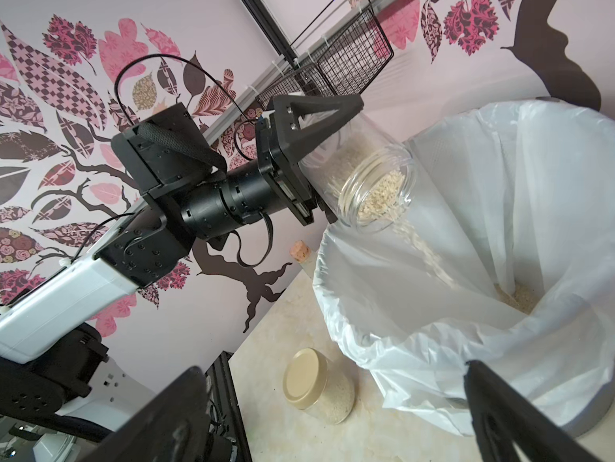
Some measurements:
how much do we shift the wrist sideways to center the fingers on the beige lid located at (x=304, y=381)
5.3 cm to the left.

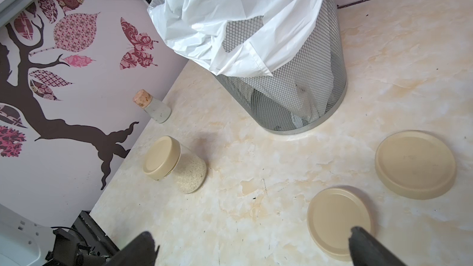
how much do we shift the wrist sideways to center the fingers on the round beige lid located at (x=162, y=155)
17.7 cm to the left.

